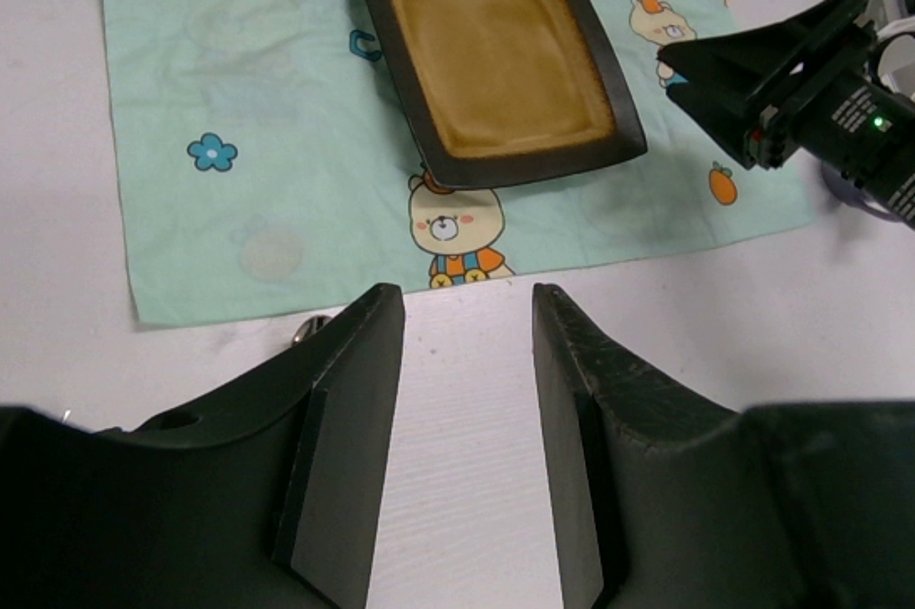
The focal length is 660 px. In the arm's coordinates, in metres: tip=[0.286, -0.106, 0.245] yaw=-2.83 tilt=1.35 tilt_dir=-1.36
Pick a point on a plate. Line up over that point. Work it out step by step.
Plate: at (502, 61)
Going straight down, the gripper lands at: (285, 426)
Error right in the image ≈ 0.123 m
Error up in the image ≈ 0.271 m
Image right, in the arm's axes = (cos(yaw), sin(yaw)) = (cos(-2.83), sin(-2.83)) = (-0.952, -0.307)
Image up, in the arm's axes = (-sin(yaw), cos(yaw)) = (0.307, -0.952)
Move = error right × image right + error up × image up = 0.123 × (-0.952, -0.307) + 0.271 × (0.307, -0.952) = (-0.034, -0.296) m
Goal = tip + move = (0.286, -0.106) + (-0.034, -0.296) = (0.252, -0.402) m
Length of the move = √((-0.034)² + (-0.296)²) = 0.298 m
Lined up before moving (within 0.02 m)? 0.298 ≥ 0.02, so no
